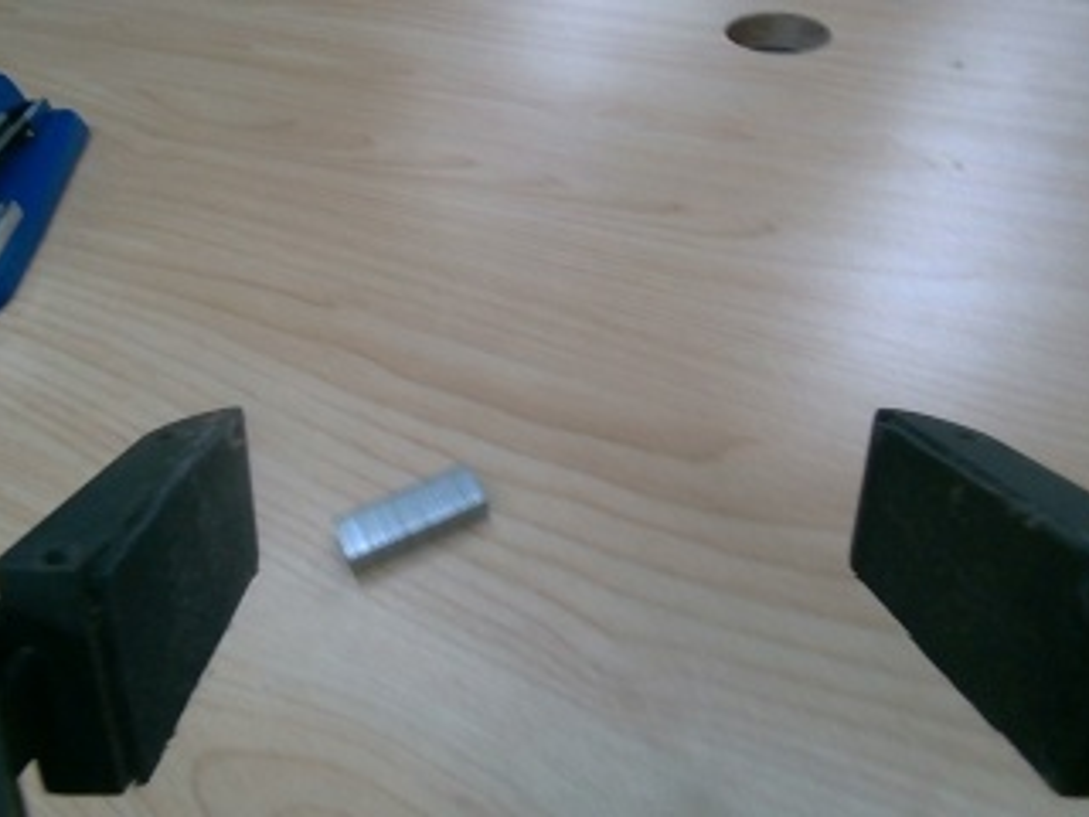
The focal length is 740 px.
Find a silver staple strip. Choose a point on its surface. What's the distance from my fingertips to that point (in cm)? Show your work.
Where the fingertips would meet: at (553, 451), depth ≈ 11.2 cm
Silver staple strip: at (433, 505), depth ≈ 18.0 cm
Forward = object depth - fingertip depth = 18.0 - 11.2 = 6.8 cm
Right of the fingertips ≈ -2.4 cm
Down from the fingertips ≈ 1.7 cm
Straight-line distance = √(forward² + right² + down²) = √(6.8² + (-2.4)² + 1.7²) = 7.4 cm
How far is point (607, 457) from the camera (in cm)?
19.5
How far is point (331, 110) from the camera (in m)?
0.336
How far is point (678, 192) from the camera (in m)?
0.275
